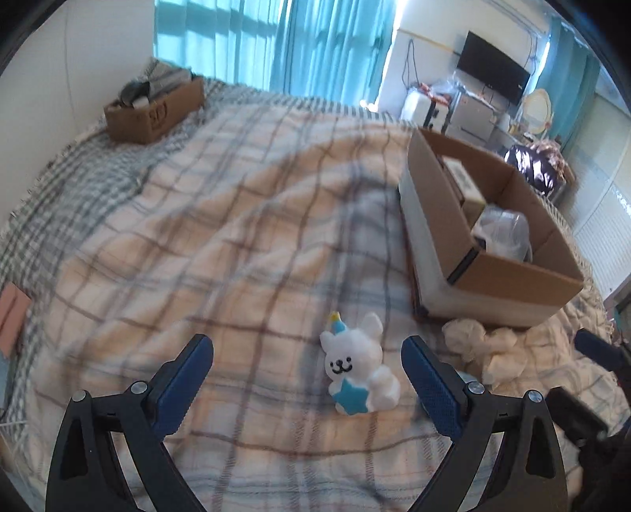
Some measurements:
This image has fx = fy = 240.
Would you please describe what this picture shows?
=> A gripper's open jaws face a small white toy animal with a blue star on a plaid-covered bed, with open cardboard boxes nearby and teal curtains in the background.
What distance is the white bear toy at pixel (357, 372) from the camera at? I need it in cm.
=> 14.6 cm
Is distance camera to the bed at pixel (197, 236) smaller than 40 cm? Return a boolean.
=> True
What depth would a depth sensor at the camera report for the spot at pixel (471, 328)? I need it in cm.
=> 16.7 cm
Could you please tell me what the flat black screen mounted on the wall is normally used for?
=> Watching programmes or videos
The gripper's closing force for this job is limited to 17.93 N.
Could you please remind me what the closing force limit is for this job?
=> The closing force limit is 17.93 N.
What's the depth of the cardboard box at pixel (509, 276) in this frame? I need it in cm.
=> 13.8 cm
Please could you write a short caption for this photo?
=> A gripper approaches a little white toy on a plaid blanket.
